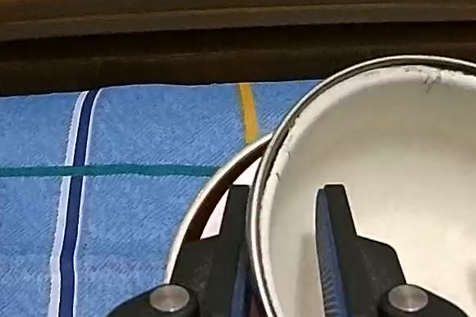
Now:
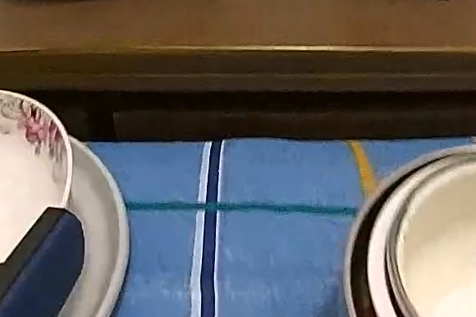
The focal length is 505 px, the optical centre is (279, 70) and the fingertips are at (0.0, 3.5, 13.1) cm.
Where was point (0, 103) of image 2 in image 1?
out of view
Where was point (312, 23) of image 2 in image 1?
out of view
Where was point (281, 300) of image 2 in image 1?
[142, 282]
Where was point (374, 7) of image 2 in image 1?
out of view
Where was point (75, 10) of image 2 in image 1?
out of view
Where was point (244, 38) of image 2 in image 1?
out of view
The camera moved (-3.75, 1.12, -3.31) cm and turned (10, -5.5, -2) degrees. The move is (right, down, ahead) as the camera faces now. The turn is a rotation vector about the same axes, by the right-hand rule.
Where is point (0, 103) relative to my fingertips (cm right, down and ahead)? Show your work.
Match in image 1: out of view, so can't triangulate
Depth ≈ 22.8 cm
Right of the camera ≈ -14.2 cm
Down from the camera ≈ 1.7 cm
Offset = (right, down, depth) − fingertips = (-14.2, 1.7, 22.8) − (0.0, 3.5, 13.1) = (-14.2, -1.8, 9.7) cm
Between the fingers? no
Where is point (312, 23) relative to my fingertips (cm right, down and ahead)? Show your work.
Match in image 1: out of view, so can't triangulate
Depth ≈ 30.9 cm
Right of the camera = (x − centre x) × depth / focal length = (312 − 279) × 30.9 / 505 = 2.0 cm
Down from the camera = (y − centre y) × depth / focal length = (23 − 70) × 30.9 / 505 = -2.9 cm
Offset = (right, down, depth) − fingertips = (2.0, -2.9, 30.9) − (0.0, 3.5, 13.1) = (2.0, -6.4, 17.8) cm
Between the fingers? no
